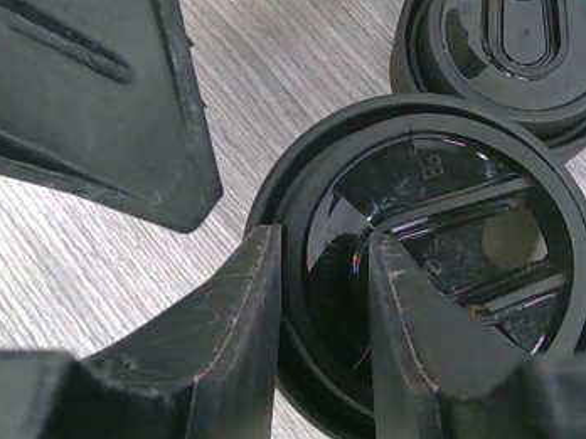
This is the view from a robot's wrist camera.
1. What's the range from the camera to the loose black lid @ (516, 39)?
It's roughly 0.224 meters from the lens.
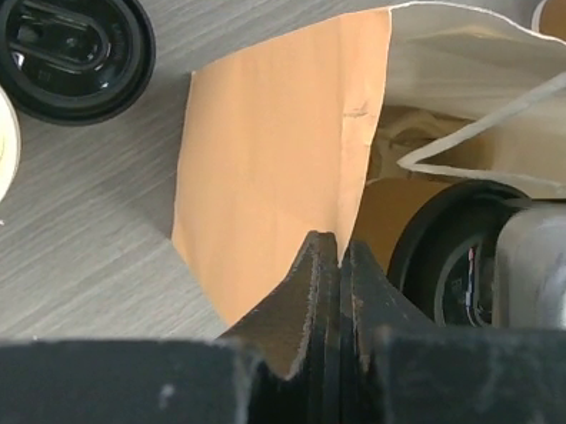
2. What's the range from the camera to the point at (92, 164)?
It's roughly 0.356 meters from the lens.
